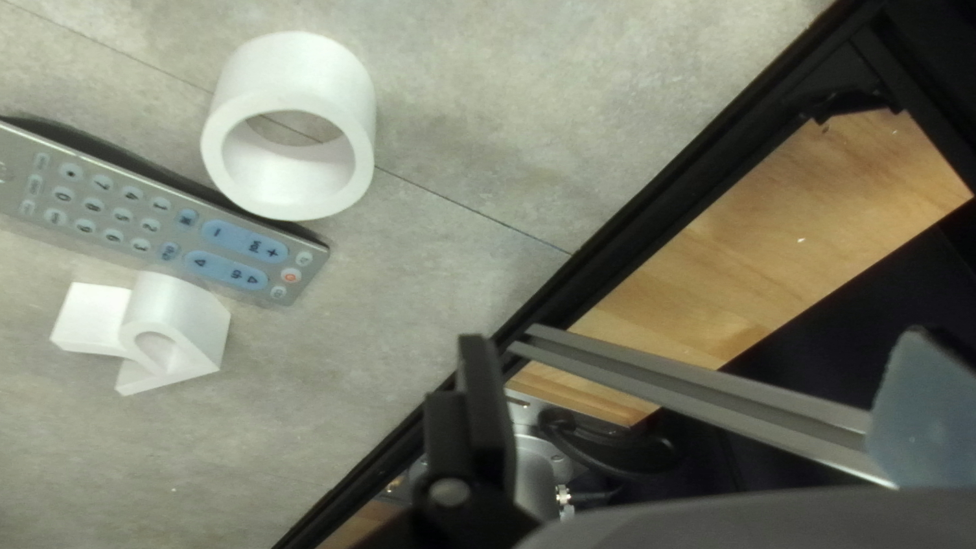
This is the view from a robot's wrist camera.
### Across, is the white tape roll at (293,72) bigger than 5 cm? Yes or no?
yes

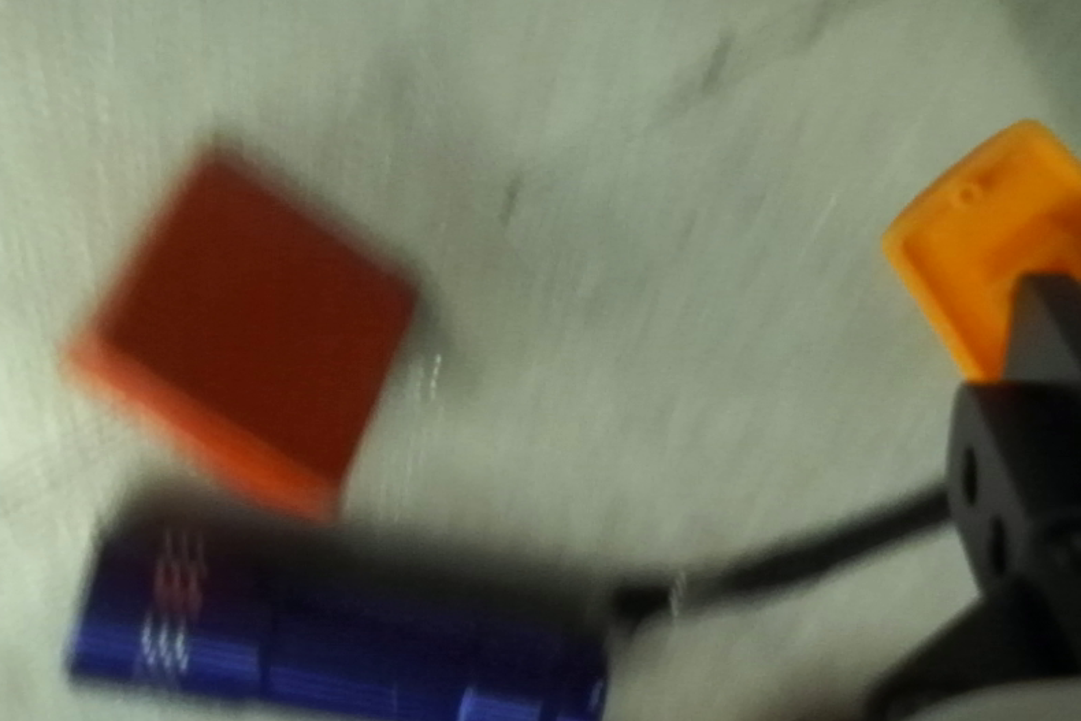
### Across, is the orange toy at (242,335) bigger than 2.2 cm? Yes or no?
yes

